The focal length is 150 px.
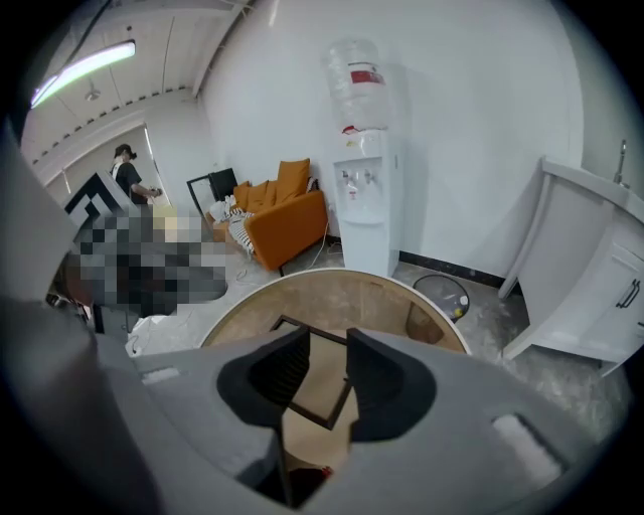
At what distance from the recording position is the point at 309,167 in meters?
1.098

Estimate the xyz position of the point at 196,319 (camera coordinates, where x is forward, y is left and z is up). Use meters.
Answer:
(1.017, 1.115, -0.578)

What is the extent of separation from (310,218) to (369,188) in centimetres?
62.7

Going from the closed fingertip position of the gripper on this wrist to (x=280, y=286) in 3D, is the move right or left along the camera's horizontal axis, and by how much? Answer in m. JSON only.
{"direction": "left", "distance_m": 0.136}

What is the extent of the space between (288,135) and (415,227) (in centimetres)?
124.2

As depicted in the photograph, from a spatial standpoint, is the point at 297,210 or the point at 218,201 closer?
the point at 297,210

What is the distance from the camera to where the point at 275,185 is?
134.6cm

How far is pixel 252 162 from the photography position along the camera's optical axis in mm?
1609

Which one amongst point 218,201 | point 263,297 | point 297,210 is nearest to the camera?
point 263,297

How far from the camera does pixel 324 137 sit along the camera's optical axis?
933 mm

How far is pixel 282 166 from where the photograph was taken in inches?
48.94

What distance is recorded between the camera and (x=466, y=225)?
2.229ft

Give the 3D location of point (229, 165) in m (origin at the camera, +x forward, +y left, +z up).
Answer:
(2.021, 1.551, 1.398)

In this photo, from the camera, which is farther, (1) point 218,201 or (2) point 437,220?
(1) point 218,201

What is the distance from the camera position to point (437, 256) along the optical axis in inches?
35.02

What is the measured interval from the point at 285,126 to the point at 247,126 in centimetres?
70.2

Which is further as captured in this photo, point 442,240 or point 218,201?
point 218,201

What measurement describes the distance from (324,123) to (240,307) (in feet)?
3.845

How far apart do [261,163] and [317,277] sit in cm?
167.8

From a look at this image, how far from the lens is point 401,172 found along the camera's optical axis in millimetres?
680

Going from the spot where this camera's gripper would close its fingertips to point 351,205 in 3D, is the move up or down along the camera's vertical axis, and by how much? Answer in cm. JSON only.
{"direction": "up", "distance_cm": 29.6}

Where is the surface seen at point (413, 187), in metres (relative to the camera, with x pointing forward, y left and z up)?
(0.776, -0.500, 0.375)

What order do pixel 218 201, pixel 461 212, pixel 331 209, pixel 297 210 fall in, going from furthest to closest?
pixel 218 201 → pixel 331 209 → pixel 297 210 → pixel 461 212

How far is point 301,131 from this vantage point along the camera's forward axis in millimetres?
1004

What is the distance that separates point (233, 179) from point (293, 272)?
2.028 m

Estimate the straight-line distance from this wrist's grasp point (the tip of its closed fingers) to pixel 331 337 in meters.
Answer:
0.201

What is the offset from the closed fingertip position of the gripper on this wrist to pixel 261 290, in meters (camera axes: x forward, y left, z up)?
(0.331, 0.192, -0.063)
